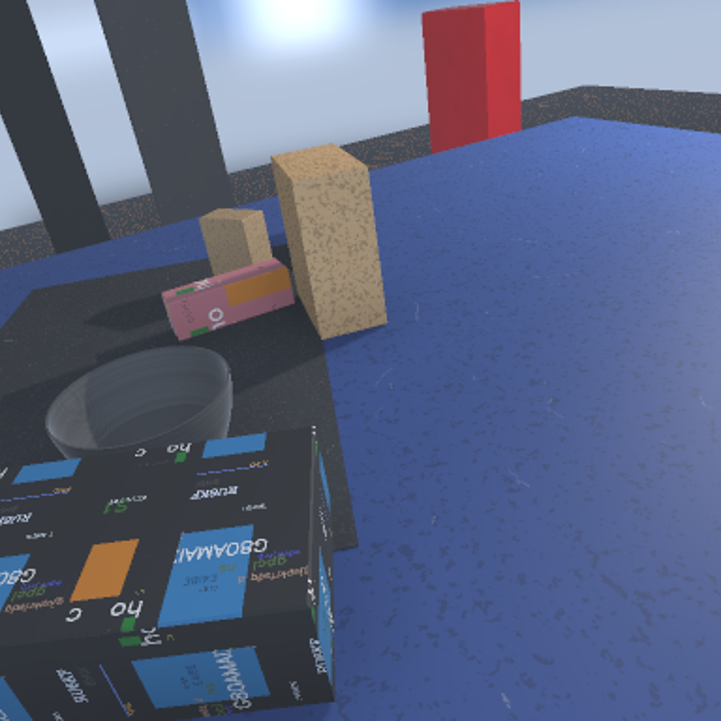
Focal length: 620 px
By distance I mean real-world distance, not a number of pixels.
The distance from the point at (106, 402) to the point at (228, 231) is 0.180 m.
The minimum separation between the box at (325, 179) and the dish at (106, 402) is 0.080 m.
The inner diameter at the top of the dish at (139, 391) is 0.082 m.
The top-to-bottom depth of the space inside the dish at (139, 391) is 0.030 m.
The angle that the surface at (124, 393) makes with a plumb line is 18°.
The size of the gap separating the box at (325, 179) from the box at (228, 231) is 0.036 m.
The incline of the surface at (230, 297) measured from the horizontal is 89°.
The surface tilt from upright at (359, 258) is 0°.
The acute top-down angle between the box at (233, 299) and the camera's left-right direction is 27°.
